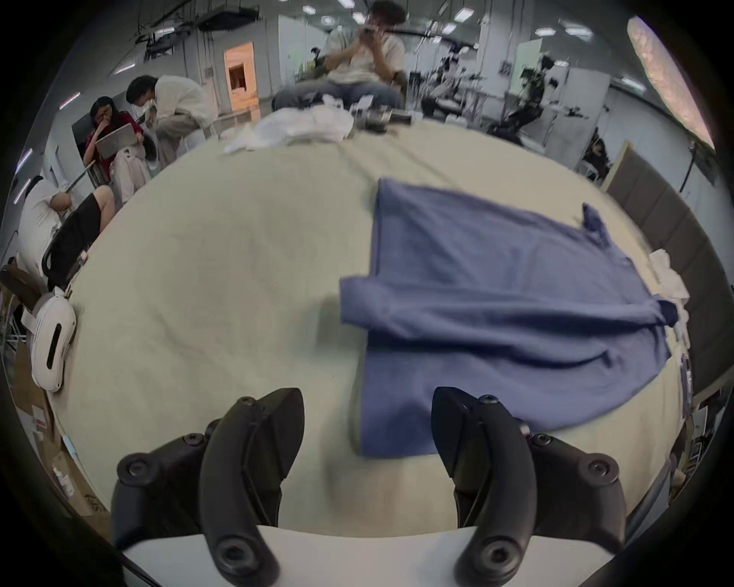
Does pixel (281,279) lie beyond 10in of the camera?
No
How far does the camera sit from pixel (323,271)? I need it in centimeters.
19.2
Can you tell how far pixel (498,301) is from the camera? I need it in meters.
0.163
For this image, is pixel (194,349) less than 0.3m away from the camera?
Yes
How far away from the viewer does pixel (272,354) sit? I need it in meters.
0.147
